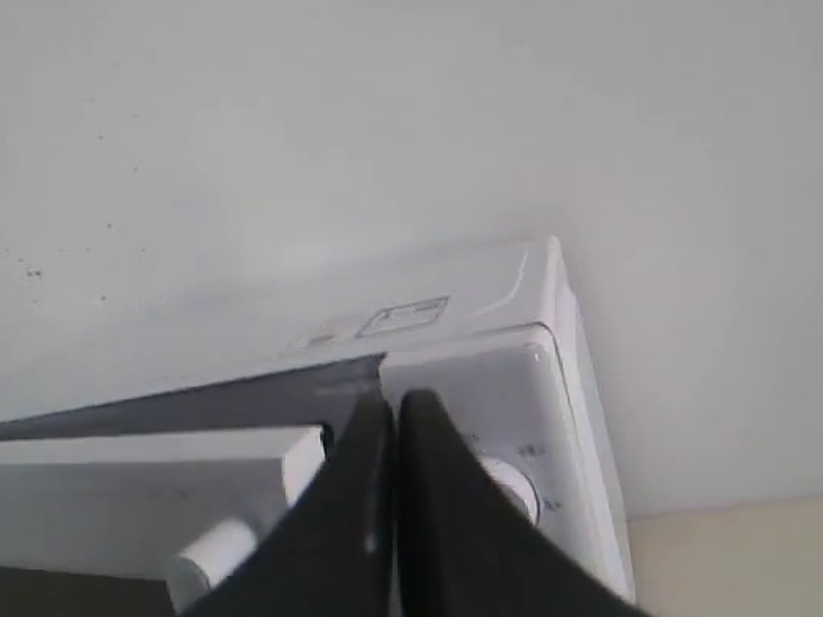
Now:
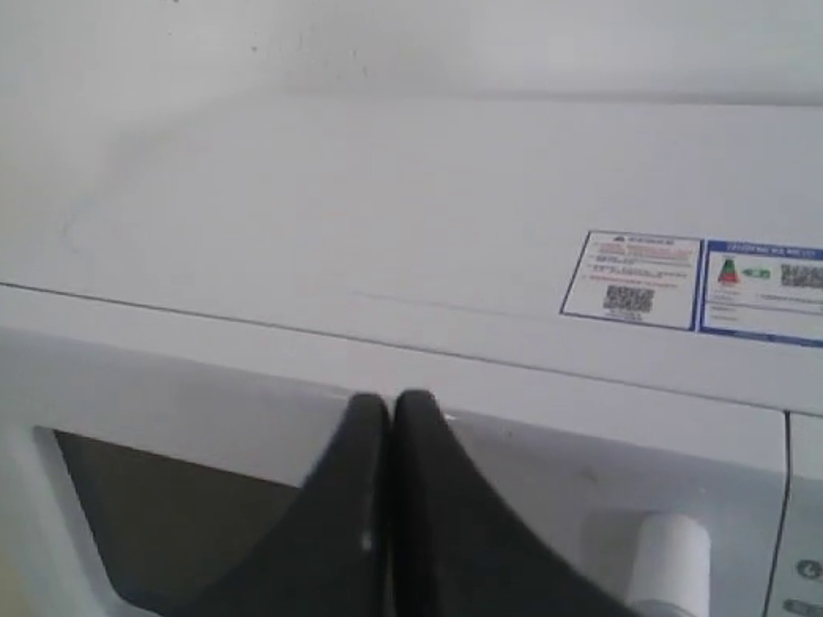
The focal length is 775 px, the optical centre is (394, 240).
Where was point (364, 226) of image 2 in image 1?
[169, 362]
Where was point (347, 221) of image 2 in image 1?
[157, 363]
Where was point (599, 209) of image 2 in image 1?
[327, 316]
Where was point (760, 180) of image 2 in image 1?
[430, 282]
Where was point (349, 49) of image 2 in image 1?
[175, 282]
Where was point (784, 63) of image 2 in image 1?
[458, 227]
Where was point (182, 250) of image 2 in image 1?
[31, 404]
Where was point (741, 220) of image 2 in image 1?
[408, 298]
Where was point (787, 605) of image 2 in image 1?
hidden
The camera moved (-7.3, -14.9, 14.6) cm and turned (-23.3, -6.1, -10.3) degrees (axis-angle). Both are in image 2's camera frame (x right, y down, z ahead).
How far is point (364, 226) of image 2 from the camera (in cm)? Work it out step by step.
In image 1: (169, 362)
Lens distortion: small
With the camera's turn undone = (169, 362) rotated by (23.3, 6.1, 10.3) degrees = (262, 8)
Shift in y = 8 − 226 = -218 px
Pixels from centre = 8 − 240 = -232 px
Depth = (focal length × move down − pixels from centre × move ahead) / shift = (775 × (-14.9) − (-232) × 14.6) / (-218) = (-11547.5 − (-3387.2)) / (-218) = -8160.3 / (-218) = 37.4 cm
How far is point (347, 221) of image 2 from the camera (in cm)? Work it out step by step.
In image 1: (157, 363)
Lens distortion: small
With the camera's turn undone = (157, 363) rotated by (23.3, 6.1, 10.3) degrees = (250, 7)
Shift in y = 7 − 221 = -214 px
Pixels from centre = 7 − 240 = -233 px
Depth = (focal length × move down − pixels from centre × move ahead) / shift = (775 × (-14.9) − (-233) × 14.6) / (-214) = (-11547.5 − (-3401.8)) / (-214) = -8145.7 / (-214) = 38.1 cm
